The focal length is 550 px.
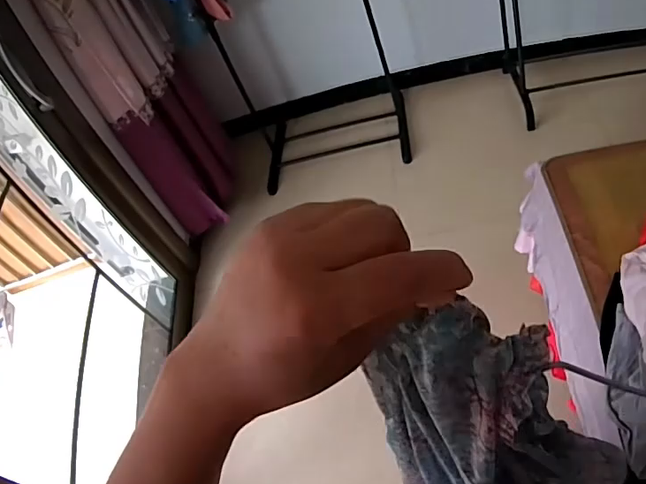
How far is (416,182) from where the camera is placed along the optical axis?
71.75 inches

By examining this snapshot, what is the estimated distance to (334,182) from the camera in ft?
6.412

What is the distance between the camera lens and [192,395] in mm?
243

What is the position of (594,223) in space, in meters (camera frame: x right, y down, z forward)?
(0.520, -0.040, 0.961)

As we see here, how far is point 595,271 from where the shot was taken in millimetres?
911

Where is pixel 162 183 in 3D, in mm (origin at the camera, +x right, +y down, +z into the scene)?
(-519, -186, 1678)

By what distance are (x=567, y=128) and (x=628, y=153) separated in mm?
854

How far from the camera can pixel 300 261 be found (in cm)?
22.1

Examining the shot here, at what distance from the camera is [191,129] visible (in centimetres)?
181.3

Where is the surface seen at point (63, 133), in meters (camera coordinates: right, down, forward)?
(-0.732, -0.297, 1.363)

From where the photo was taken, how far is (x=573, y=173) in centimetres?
104.4

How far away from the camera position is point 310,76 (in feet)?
6.802

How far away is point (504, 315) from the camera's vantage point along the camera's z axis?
4.195ft
